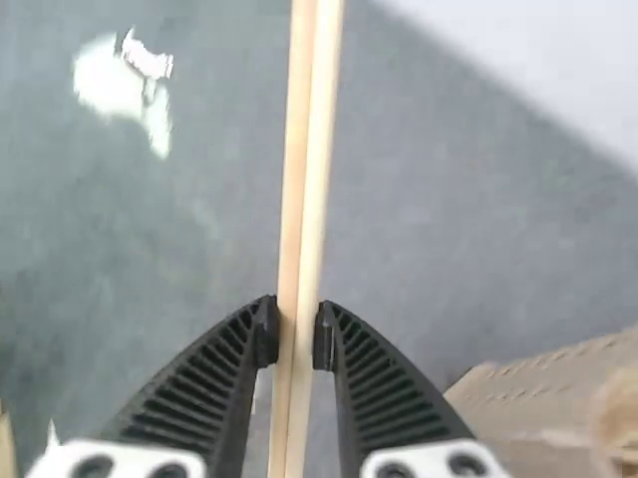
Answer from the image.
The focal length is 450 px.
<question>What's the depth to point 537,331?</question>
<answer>0.314 m</answer>
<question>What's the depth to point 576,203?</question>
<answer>0.359 m</answer>
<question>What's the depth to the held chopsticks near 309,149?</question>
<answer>0.112 m</answer>
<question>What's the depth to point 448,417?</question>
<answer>0.086 m</answer>
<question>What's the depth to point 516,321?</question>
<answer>0.315 m</answer>
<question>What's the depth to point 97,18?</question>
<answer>0.363 m</answer>
